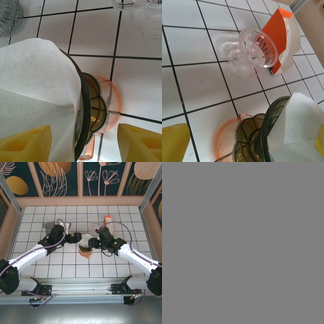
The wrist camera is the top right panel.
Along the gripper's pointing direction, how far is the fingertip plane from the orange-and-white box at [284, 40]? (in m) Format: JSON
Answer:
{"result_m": 0.273}
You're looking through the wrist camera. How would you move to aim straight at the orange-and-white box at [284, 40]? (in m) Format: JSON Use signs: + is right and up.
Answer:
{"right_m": 0.078, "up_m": 0.017}
